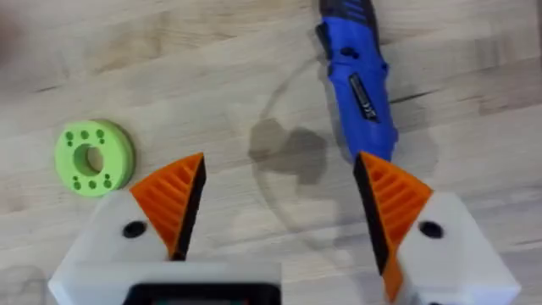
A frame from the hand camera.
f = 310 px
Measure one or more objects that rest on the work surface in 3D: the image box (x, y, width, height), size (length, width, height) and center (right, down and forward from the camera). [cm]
- green plastic ring: [55, 120, 80, 77], [9.1, 8.4, 2.2], [-20.1, 0.5, 36.3] cm

